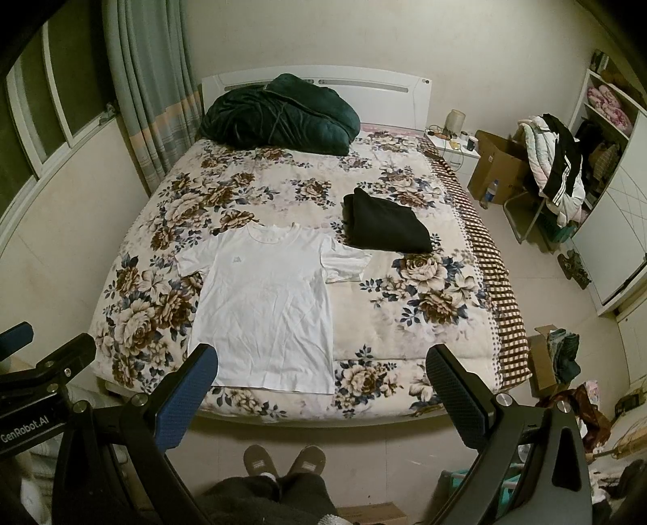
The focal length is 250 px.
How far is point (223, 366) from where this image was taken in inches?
26.15

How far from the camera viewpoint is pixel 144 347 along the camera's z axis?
26.12 inches

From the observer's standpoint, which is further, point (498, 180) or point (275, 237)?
point (498, 180)

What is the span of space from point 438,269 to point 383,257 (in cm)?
21.6

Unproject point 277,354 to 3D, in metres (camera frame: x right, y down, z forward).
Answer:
(-0.125, 0.238, 0.693)

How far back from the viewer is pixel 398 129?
155.9 centimetres

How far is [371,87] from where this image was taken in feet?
4.581

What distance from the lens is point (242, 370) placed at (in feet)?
2.192

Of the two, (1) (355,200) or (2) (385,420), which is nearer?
(2) (385,420)

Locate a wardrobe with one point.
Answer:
(614,226)

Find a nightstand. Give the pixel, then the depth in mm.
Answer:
[464, 161], 1614 mm

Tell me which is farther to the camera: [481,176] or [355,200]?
[481,176]

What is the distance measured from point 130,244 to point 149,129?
77.9 centimetres

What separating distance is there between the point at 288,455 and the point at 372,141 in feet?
5.842

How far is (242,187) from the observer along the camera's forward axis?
1.074m

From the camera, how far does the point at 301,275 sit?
0.828 metres

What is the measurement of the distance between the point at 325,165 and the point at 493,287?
3.162ft

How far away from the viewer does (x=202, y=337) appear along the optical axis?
69.3 centimetres

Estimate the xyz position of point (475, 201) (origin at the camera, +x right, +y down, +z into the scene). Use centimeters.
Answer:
(142.6, -65.9, 191.6)
